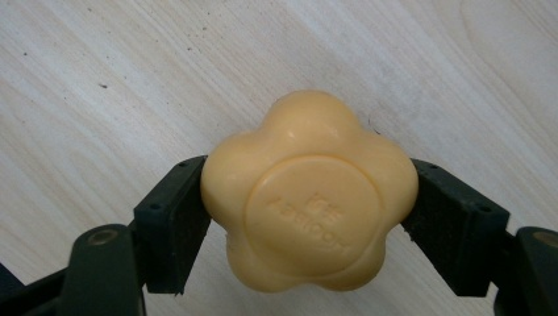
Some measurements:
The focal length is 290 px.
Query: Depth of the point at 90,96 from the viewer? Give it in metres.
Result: approx. 0.140 metres
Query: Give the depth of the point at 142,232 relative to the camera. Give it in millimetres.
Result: approx. 65 millimetres
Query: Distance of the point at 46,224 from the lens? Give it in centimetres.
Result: approx. 14.3 centimetres
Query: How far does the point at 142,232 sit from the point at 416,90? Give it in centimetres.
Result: approx. 13.3 centimetres
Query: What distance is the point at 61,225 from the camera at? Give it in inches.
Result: approx. 5.6 inches
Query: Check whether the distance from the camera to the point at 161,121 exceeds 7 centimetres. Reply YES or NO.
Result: YES
